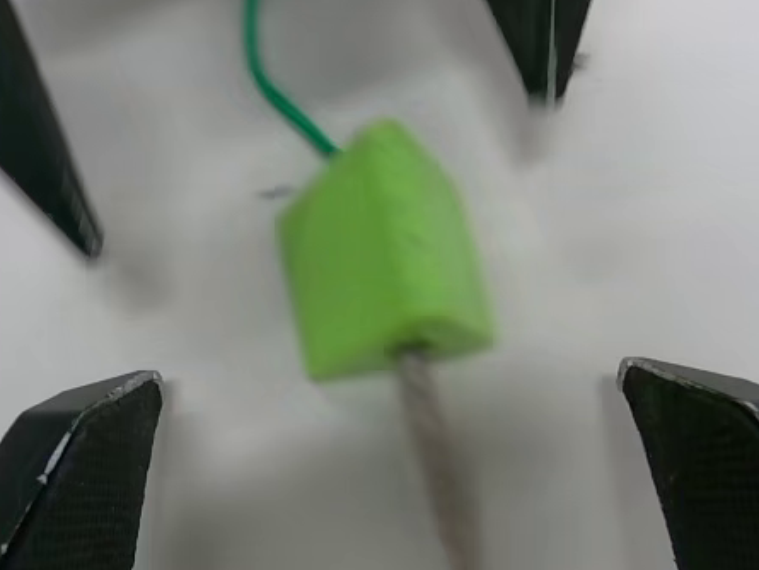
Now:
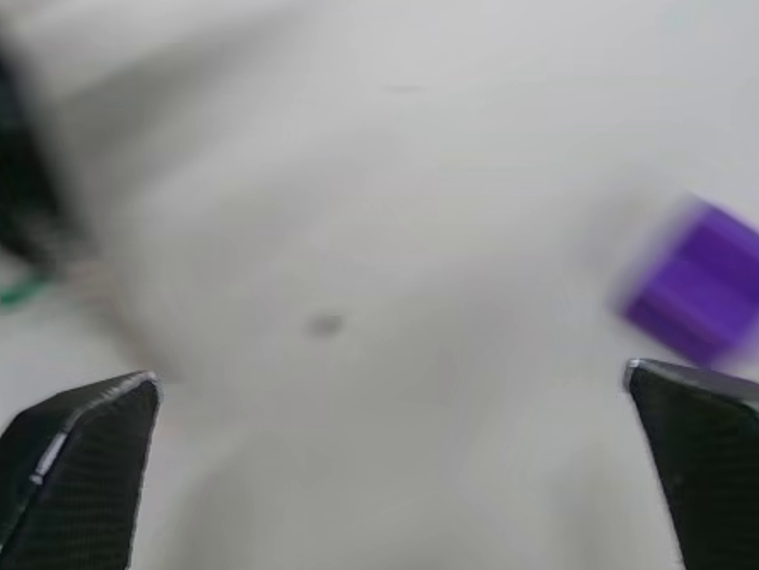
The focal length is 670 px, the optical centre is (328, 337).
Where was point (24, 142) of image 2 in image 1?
moved
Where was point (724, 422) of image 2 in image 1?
on the gripper
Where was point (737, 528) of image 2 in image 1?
on the gripper
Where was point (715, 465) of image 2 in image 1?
on the gripper
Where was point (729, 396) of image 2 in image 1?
on the gripper
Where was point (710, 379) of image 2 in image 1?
on the gripper
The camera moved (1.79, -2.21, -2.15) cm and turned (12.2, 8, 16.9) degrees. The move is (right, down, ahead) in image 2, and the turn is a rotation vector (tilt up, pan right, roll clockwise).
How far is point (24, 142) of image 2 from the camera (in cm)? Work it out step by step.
Match in image 1: it moved, so can't triangulate
Depth: about 12.7 cm
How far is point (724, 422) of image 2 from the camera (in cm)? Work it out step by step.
Match in image 1: it moves with the camera, so can't triangulate
Depth: about 7.7 cm
